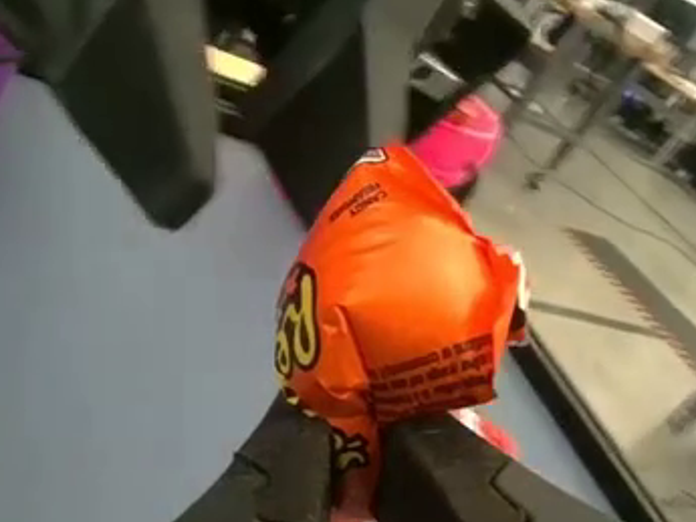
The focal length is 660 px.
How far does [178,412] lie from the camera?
0.284 m

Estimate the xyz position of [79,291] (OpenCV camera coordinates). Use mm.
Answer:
(-131, 15, 306)

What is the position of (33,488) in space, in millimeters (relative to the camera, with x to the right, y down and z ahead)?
(-113, 82, 221)

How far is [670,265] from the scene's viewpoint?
436.0 centimetres

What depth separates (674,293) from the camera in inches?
156.16

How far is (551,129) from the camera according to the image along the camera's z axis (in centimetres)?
398.4

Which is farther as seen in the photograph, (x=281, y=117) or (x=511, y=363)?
(x=511, y=363)

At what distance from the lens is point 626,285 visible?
365.7 centimetres

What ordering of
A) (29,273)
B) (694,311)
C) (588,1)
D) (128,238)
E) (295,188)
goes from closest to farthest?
(295,188)
(29,273)
(128,238)
(588,1)
(694,311)

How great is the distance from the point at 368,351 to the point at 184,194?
33 millimetres

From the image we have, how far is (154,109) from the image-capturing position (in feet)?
0.299

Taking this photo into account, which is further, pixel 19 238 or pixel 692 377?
pixel 692 377

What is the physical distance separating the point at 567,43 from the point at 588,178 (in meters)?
1.718

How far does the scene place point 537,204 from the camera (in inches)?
156.06

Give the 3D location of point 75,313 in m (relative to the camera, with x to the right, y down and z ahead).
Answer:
(-0.128, 0.024, 0.294)

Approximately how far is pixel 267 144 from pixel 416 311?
0.081 meters

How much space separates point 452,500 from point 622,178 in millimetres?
5772

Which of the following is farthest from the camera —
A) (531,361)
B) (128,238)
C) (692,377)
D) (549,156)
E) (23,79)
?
(549,156)

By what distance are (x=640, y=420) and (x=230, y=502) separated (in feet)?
9.148

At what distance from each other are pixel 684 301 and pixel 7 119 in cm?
414.2

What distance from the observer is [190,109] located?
89 millimetres

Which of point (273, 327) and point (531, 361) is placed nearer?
point (273, 327)

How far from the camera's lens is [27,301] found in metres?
0.283
